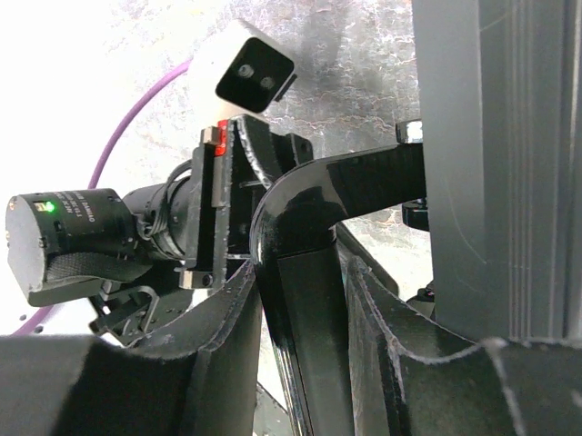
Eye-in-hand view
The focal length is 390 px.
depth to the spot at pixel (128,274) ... 10 inches
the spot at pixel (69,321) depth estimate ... 11 inches
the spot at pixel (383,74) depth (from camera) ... 9 inches
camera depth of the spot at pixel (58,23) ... 21 inches
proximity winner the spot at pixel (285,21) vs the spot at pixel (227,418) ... The spot at pixel (227,418)
